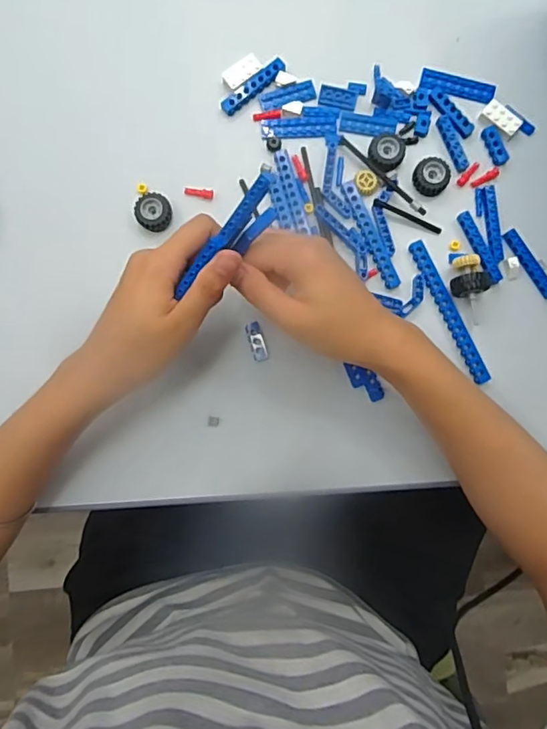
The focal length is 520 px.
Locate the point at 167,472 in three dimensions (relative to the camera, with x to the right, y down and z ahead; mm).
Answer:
(-85, 86, 415)

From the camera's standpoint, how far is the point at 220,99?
440 millimetres

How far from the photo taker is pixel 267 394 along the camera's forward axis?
1.409 feet

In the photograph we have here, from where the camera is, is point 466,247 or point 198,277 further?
point 466,247

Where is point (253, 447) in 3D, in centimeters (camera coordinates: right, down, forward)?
(-1.7, 6.9, 43.1)

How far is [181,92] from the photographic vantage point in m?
0.452

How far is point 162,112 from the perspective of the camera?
456 millimetres

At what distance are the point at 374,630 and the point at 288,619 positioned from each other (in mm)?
106

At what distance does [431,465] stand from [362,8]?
1.286 feet

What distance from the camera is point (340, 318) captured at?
1.140 feet

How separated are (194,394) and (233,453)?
0.193ft

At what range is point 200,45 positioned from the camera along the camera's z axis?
0.444m

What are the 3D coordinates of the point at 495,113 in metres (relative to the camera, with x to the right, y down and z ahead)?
(0.185, -0.209, 0.434)

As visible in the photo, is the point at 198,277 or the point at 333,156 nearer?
the point at 198,277

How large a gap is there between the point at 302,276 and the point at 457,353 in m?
0.164

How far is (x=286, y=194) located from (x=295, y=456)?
21.7 cm

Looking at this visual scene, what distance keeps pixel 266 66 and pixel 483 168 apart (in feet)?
0.659

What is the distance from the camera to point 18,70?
17.74 inches

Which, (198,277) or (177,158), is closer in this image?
(198,277)

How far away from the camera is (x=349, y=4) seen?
448mm

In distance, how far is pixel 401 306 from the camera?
1.388 ft
